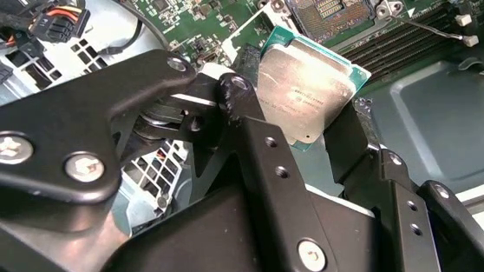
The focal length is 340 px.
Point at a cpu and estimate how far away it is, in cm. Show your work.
Location: (304, 93)
Opposite edges: (259, 68), (339, 113)
Span in pixels = sqrt((339 - 259)^2 + (113 - 68)^2) = 92 px
Real span ≈ 4.0 cm
Distance from the camera = focal length * real span / span in pixels = 340 * 4.0 / 92 = 14.8 cm
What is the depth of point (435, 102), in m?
0.271
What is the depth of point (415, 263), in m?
0.076
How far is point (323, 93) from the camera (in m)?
0.145
